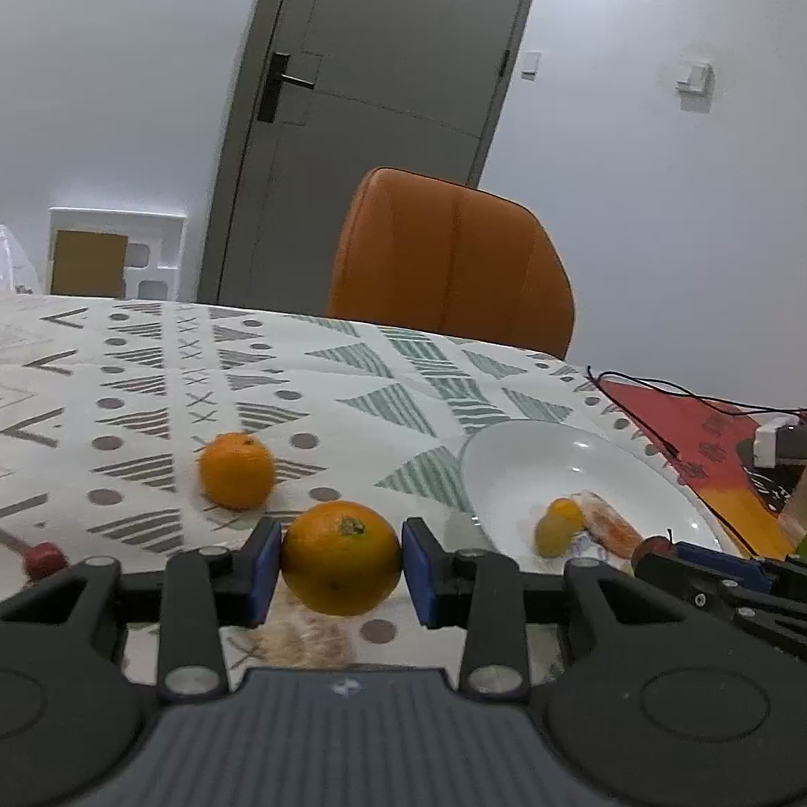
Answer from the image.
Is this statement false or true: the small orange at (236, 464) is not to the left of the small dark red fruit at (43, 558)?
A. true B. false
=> A.
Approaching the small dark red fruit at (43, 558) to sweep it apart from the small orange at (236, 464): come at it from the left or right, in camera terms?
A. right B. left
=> A.
